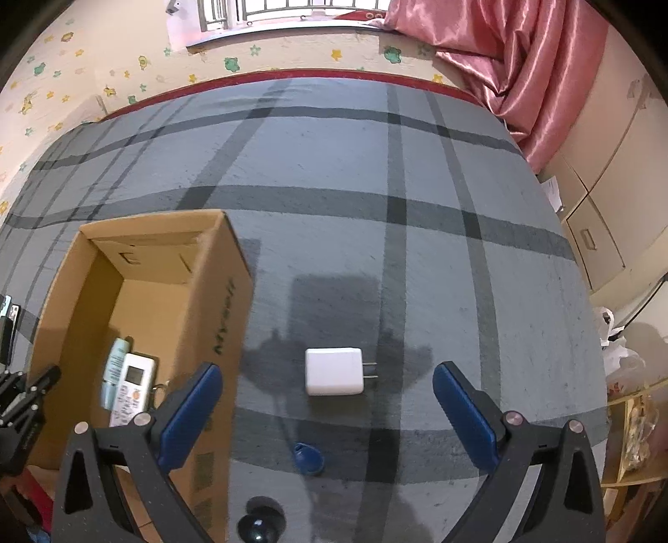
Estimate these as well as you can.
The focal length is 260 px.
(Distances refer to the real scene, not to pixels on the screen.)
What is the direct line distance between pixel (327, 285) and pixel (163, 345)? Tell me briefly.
The real-world distance between pixel (327, 285) and pixel (163, 345) is approximately 20.1cm.
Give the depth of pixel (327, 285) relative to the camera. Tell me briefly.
Pixel (327, 285) sits 28.1cm from the camera.
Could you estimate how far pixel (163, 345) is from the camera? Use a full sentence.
Seen from the camera, pixel (163, 345) lies at a depth of 24.4cm.
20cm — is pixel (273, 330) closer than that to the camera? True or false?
False.
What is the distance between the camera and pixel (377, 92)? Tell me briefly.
The camera is separated from pixel (377, 92) by 52.3cm.
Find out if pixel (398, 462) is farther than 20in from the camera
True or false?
False.
